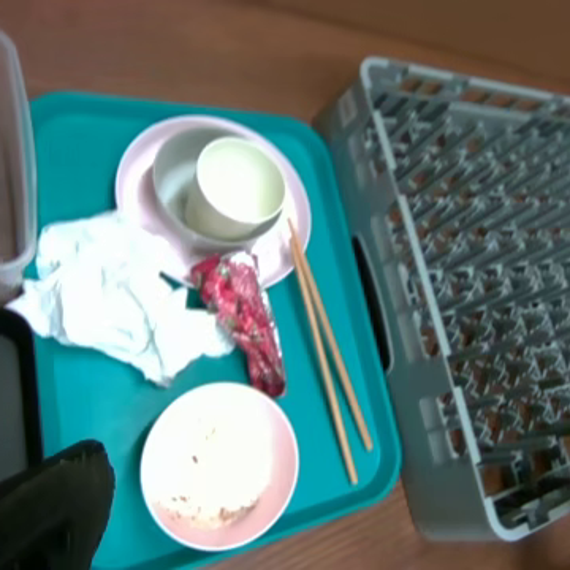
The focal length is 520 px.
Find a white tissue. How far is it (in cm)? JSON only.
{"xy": [98, 303], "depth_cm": 38.9}
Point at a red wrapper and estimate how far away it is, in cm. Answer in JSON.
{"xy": [225, 277], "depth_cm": 44.3}
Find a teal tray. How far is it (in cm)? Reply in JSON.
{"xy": [102, 404], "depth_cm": 40.0}
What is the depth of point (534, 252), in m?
0.701
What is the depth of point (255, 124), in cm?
55.4
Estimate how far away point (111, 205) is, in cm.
45.5
